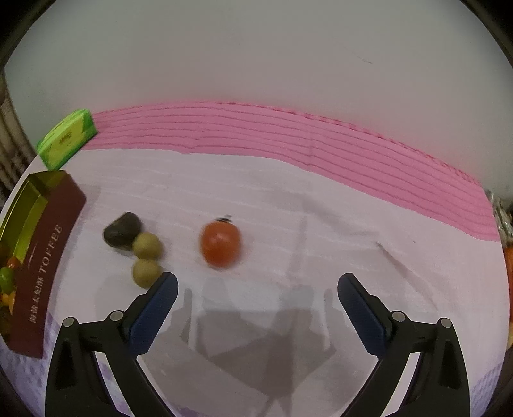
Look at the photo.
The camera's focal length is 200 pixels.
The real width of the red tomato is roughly 3.1 cm.
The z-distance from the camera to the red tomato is 13.7 cm.
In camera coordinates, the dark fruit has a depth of 13.7 cm.
